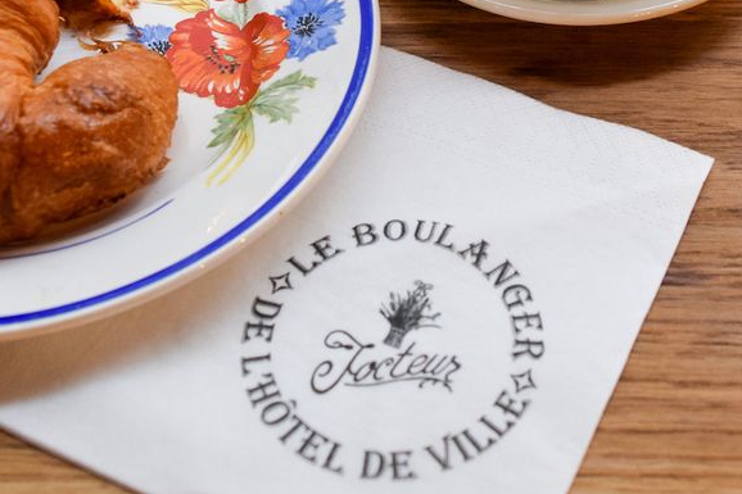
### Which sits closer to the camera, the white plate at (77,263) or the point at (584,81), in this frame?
The white plate at (77,263)

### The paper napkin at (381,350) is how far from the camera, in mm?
432 mm

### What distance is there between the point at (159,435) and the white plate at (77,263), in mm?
50 mm

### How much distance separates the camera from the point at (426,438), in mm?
414 mm

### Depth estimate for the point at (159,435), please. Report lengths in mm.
415 mm

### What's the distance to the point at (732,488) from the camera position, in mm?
405 mm

